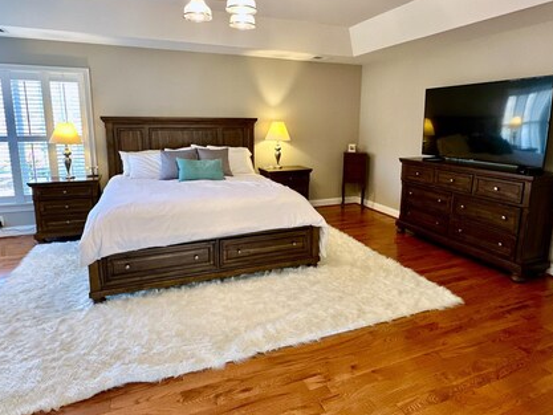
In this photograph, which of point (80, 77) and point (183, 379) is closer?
point (183, 379)

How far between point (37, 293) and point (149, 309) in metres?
1.03

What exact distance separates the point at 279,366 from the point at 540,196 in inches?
108

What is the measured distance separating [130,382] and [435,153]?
390cm

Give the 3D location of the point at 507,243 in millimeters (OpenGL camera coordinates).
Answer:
(2163, -323, -3326)

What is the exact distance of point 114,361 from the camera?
2.19m

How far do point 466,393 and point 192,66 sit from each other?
4626 millimetres

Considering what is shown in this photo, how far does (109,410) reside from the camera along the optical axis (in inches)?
73.9

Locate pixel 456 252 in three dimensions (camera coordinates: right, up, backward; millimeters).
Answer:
(1997, -484, -3937)

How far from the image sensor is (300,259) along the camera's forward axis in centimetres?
346

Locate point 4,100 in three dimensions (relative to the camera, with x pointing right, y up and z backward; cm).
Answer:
(-325, 129, -408)

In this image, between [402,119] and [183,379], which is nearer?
[183,379]

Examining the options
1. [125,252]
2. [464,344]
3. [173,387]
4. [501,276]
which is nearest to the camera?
[173,387]

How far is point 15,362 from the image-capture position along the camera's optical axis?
2.16 metres

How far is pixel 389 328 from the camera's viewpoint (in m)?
2.59

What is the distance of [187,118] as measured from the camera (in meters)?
4.81

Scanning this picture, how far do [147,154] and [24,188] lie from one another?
1.61m

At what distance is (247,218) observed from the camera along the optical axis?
10.3 feet

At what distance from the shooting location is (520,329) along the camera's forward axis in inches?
101

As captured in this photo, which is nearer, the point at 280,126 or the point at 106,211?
the point at 106,211

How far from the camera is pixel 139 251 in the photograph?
9.49ft

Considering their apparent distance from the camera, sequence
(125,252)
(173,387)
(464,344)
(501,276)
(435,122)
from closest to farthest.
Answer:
(173,387), (464,344), (125,252), (501,276), (435,122)

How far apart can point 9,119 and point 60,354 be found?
10.9 ft
